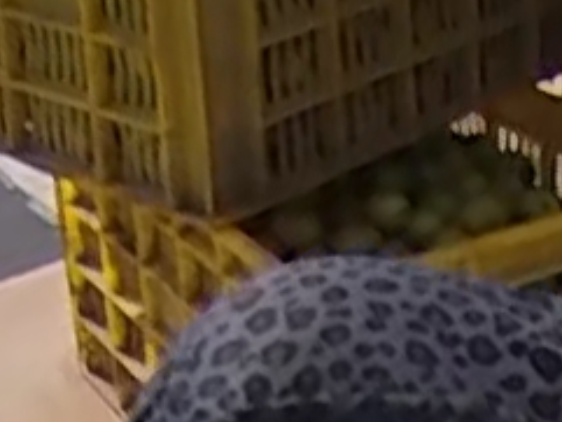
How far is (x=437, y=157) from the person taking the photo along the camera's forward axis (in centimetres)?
130.4

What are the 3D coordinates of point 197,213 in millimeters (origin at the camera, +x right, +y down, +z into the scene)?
(-60, 1, 1082)

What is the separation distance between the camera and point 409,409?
16.34 inches

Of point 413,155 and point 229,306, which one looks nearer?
point 229,306

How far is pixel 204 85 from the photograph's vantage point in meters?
1.04

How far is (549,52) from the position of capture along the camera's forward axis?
1.28 meters

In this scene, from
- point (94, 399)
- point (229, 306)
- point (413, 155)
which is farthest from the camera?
point (94, 399)

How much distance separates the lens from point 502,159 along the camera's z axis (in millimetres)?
1325

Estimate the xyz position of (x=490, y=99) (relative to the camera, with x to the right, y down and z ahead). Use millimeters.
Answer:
(177, -94, 1258)

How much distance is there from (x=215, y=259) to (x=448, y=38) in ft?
0.92

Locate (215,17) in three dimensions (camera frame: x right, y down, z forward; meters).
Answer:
(-0.044, -0.132, 1.021)

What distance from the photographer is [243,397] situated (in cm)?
42.2

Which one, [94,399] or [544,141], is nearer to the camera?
[544,141]

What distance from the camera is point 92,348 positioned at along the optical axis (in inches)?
57.68

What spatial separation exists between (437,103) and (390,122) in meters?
0.06

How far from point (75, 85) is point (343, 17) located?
210 millimetres

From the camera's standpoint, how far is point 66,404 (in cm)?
149.9

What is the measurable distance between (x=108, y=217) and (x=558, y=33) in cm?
41.9

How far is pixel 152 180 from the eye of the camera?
1.11 metres

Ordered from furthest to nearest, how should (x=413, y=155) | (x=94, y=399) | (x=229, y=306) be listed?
(x=94, y=399)
(x=413, y=155)
(x=229, y=306)

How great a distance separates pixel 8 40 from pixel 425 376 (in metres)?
0.83

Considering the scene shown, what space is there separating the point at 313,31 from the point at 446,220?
24.3 centimetres
